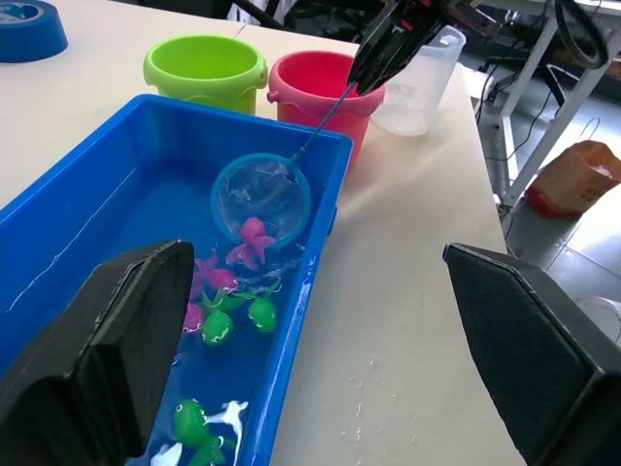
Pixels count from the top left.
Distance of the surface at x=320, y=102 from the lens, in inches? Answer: 11.9
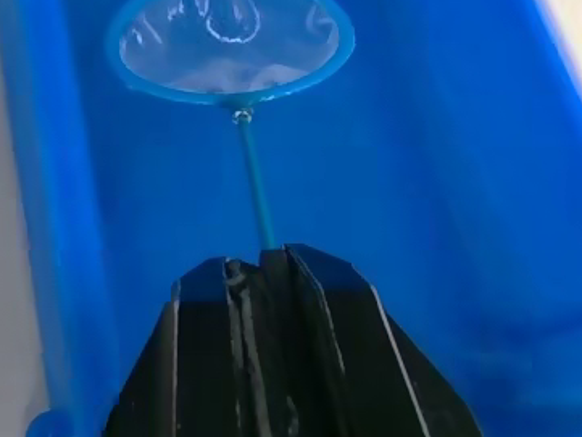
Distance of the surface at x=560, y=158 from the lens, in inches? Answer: 9.4
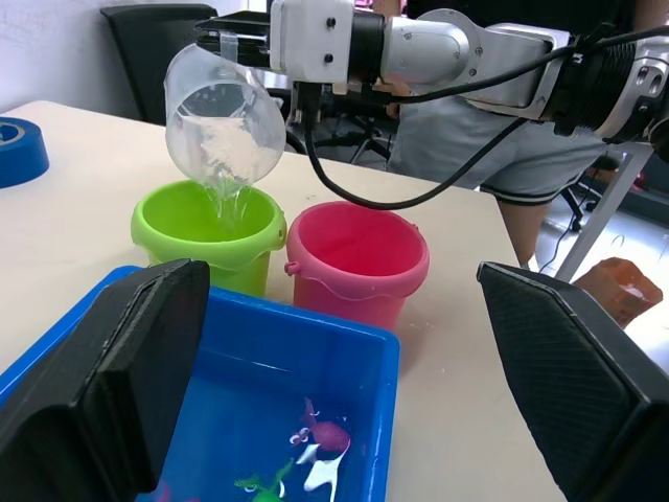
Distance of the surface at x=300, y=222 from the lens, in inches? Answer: 12.3
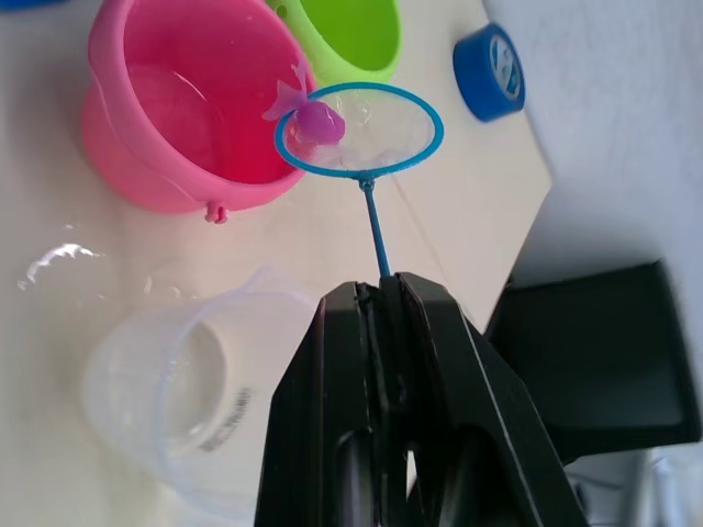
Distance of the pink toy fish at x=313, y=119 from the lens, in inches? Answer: 8.0
